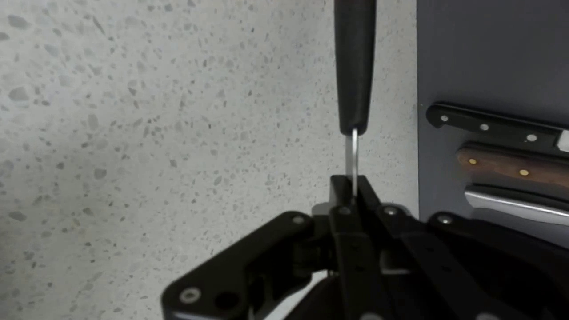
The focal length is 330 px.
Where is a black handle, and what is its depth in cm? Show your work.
Pixel: (354, 66)
Edges: (336, 68), (373, 68)
Size in pixels = 373 - 336 = 37 px
Real size ≈ 1.6 cm
Depth = focal length · real size / size in pixels = 330 · 1.6 / 37 = 14.3 cm
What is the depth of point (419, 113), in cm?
36.2
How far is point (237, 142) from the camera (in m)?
0.178
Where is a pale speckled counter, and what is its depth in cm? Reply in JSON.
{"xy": [133, 178], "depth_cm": 14.0}
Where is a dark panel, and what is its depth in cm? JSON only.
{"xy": [489, 53], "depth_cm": 28.0}
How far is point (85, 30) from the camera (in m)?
0.112
